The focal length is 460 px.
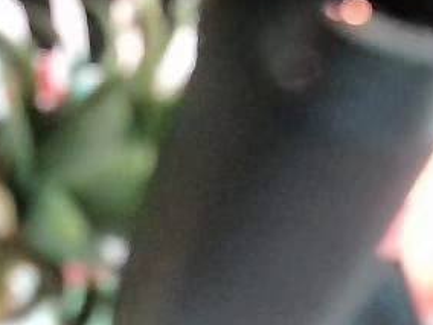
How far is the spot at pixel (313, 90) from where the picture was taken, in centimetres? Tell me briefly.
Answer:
5.2 centimetres.
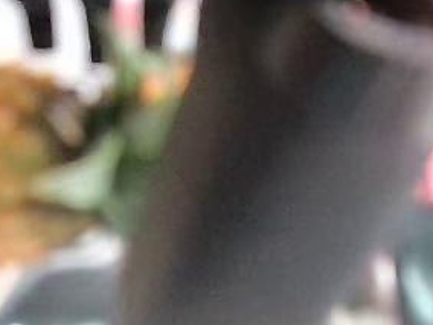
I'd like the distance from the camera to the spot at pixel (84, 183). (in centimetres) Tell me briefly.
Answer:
About 12.3 centimetres from the camera.
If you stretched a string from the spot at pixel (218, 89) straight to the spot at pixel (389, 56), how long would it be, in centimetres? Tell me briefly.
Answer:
That's roughly 2.0 centimetres.
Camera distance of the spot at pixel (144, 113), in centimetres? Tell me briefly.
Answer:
The depth is 12.0 centimetres.
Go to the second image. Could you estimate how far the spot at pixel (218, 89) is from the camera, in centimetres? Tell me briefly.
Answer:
That's 6.0 centimetres.
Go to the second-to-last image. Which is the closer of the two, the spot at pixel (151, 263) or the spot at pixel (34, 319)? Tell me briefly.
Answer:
The spot at pixel (151, 263) sits closer.
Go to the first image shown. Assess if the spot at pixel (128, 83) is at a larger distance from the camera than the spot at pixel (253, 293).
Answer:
Yes
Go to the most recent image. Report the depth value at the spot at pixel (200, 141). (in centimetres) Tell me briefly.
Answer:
Roughly 6.4 centimetres.
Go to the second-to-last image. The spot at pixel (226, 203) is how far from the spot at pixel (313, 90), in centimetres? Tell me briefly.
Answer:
Somewhere around 2.0 centimetres.
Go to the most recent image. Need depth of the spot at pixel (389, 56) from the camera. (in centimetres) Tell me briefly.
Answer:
It's about 4.9 centimetres away.
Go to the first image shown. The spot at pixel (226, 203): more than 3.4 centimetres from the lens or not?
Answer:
Yes
